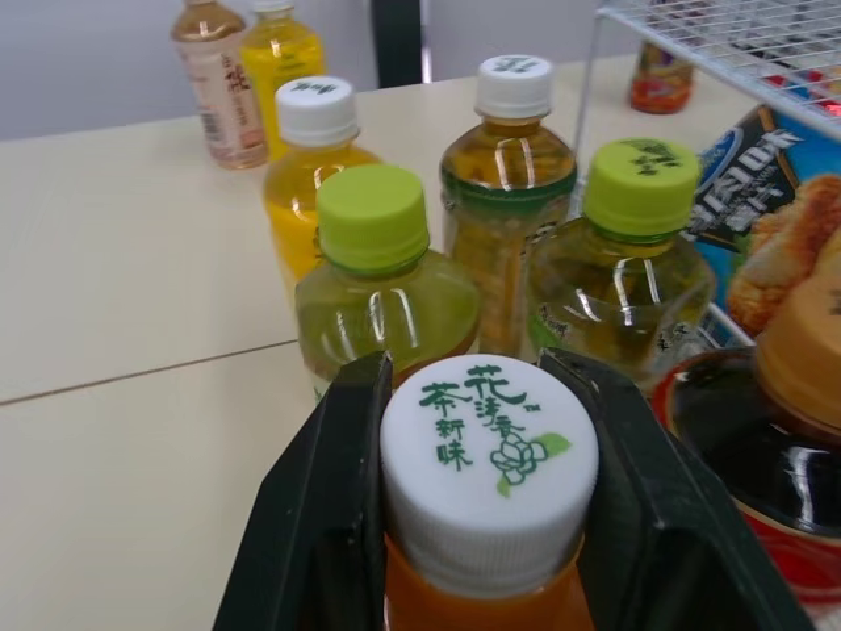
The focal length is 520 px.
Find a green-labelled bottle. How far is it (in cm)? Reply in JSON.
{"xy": [384, 292], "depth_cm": 15.2}
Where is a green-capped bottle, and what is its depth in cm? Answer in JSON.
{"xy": [620, 288], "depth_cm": 15.9}
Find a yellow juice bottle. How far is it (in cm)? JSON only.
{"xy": [281, 51], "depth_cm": 37.1}
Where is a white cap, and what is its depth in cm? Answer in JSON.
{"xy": [489, 446], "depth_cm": 6.9}
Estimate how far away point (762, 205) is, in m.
0.248
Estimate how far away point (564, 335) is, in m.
0.172
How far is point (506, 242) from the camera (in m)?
0.229
